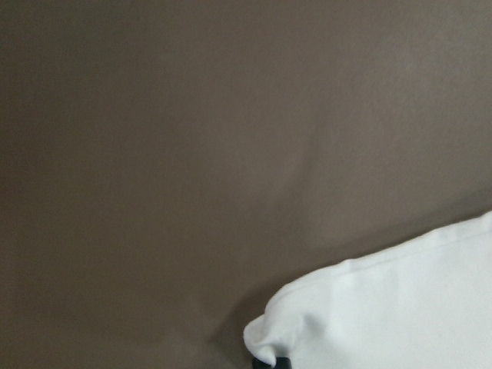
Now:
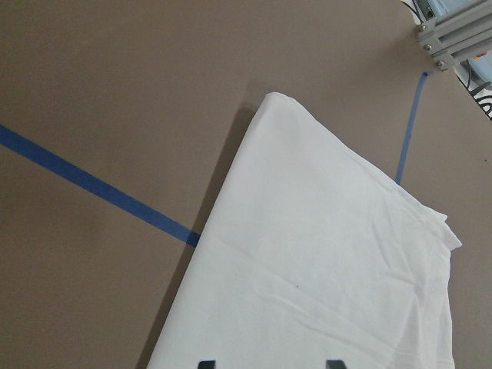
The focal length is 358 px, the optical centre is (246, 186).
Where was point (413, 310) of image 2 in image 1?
out of view
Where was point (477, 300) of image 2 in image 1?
out of view
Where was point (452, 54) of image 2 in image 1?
out of view
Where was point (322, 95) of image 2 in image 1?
out of view
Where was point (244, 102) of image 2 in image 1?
out of view
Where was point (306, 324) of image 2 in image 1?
out of view
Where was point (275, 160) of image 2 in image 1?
out of view
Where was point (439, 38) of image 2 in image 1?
out of view
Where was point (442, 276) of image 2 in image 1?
out of view
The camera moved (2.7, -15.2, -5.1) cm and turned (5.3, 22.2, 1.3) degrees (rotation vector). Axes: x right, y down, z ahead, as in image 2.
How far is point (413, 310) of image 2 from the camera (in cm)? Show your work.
Match in image 1: out of view, so can't triangulate
Estimated depth ≈ 39.0 cm
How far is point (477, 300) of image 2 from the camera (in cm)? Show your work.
Match in image 1: out of view, so can't triangulate
Estimated depth ≈ 47.2 cm
